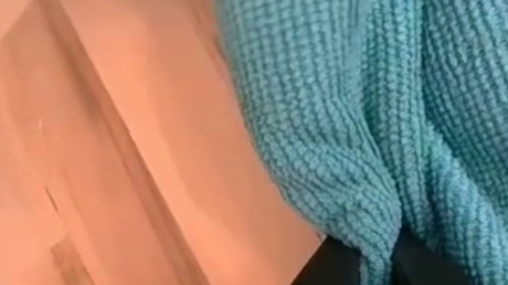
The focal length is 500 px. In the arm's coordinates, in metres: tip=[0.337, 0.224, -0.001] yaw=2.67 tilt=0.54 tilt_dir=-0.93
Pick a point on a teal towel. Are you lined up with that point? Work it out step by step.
Teal towel: pixel (374, 212)
Spot straight below the gripper: (381, 242)
Gap right in the image ≈ 0.004 m
Gap up in the image ≈ 0.010 m
Image right, in the arm's axes = (cos(yaw), sin(yaw)) = (cos(2.67), sin(2.67)) = (-0.891, 0.454)
Image up, in the arm's axes = (-sin(yaw), cos(yaw)) = (-0.454, -0.891)
Move = gap right * image right + gap up * image up = 0.004 * (-0.891, 0.454) + 0.010 * (-0.454, -0.891) = (-0.008, -0.007) m
New position = tip + move = (0.337, 0.224) + (-0.008, -0.007) = (0.329, 0.217) m
Distance to move = sqrt((-0.008)^2 + (-0.007)^2) = 0.011 m
Lined up (within 0.02 m)? 0.011 < 0.02, so yes
